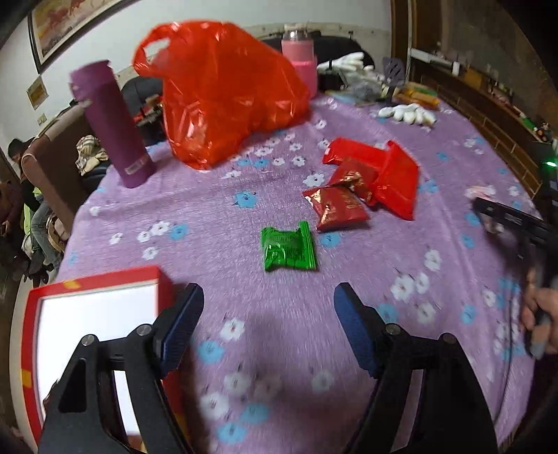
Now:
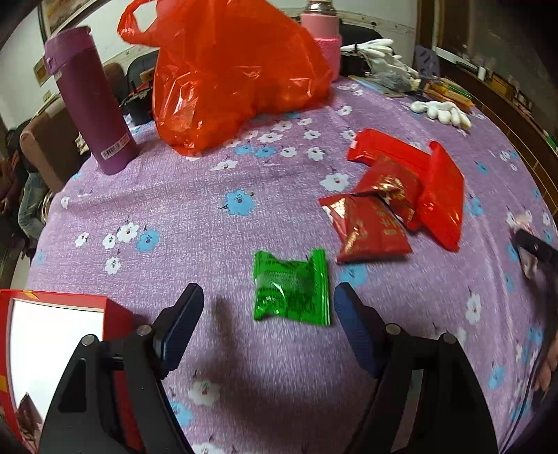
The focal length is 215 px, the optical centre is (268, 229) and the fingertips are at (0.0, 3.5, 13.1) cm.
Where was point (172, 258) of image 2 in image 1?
[201, 240]
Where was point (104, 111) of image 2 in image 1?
[126, 135]
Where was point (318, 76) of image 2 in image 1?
[298, 98]
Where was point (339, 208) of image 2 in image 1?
[316, 196]
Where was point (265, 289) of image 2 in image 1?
[270, 247]
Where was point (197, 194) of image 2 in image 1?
[214, 196]
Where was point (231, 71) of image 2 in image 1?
[230, 101]
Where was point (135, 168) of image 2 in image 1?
[156, 181]
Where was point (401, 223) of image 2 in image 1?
[363, 202]
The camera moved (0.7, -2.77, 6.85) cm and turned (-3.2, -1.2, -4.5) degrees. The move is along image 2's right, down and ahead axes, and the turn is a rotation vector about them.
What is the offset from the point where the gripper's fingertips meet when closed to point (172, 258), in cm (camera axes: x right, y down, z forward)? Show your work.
Same point in image 1: (201, 240)
Lens distortion: small
Without the rotation = (201, 240) rotated by (3.2, 1.2, 4.5) degrees = (206, 223)
Disparity in y = 223 - 258 = -35 px
Pixels from centre = 223 - 229 = -6 px
Depth = (focal length · move down - pixels from centre · move ahead) / disparity = (215 · (-2.77) - (-6) · 6.85) / (-35) = (-595.55 - (-41.1)) / (-35) = -554.45 / (-35) = 15.8 cm
Right of the camera ≈ -7.7 cm
Down from the camera ≈ 2.3 cm
Offset = (right, down, depth) - fingertips = (-7.7, 2.3, 15.8) - (0.0, 3.5, 13.1) = (-7.7, -1.2, 2.7) cm
Between the fingers? no
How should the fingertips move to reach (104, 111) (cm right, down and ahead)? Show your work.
Same point in image 1: (126, 135)
Lens distortion: too large to triangulate
Estimated depth ≈ 17.3 cm
Right of the camera ≈ -19.9 cm
Down from the camera ≈ -14.3 cm
Offset = (right, down, depth) - fingertips = (-19.9, -14.3, 17.3) - (0.0, 3.5, 13.1) = (-19.9, -17.8, 4.2) cm
Between the fingers? no
